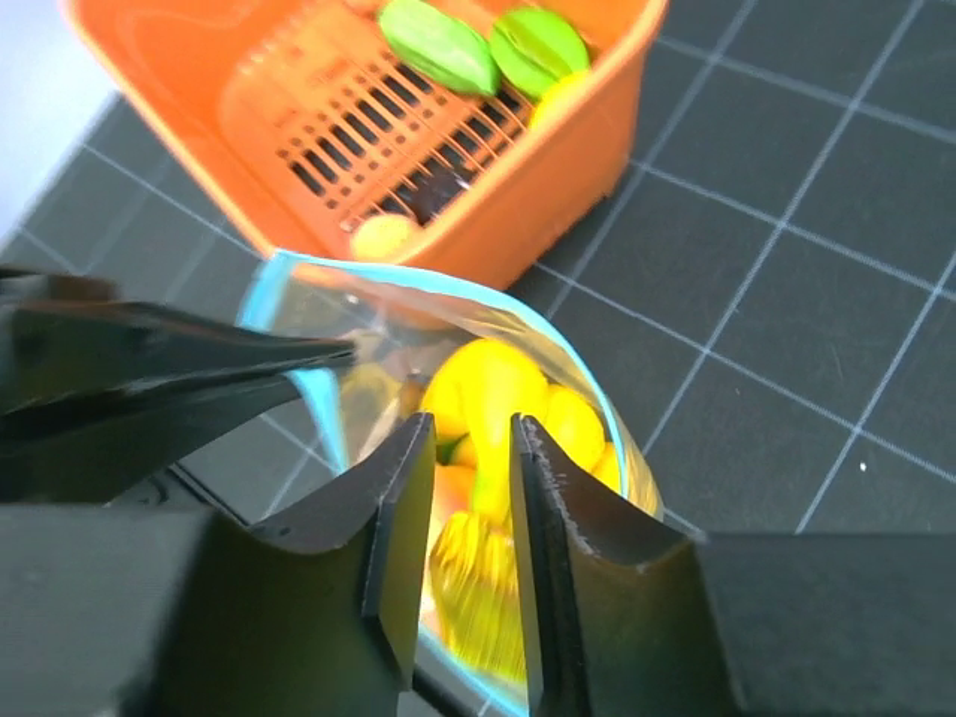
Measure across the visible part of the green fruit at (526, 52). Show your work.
Actual size: about 5.7 cm
Edges: (500, 69), (570, 26)
Size in pixels = sqrt((570 - 500)^2 + (69 - 26)^2) = 82 px
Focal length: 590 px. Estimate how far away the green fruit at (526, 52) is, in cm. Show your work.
Distance = focal length * actual size / size in pixels = 590 * 5.7 / 82 = 41.0 cm
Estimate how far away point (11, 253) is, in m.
0.590
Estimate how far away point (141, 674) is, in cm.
2.8
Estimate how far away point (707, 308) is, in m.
0.411
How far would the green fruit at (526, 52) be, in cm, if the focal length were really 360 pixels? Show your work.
Distance = focal length * actual size / size in pixels = 360 * 5.7 / 82 = 25.0 cm
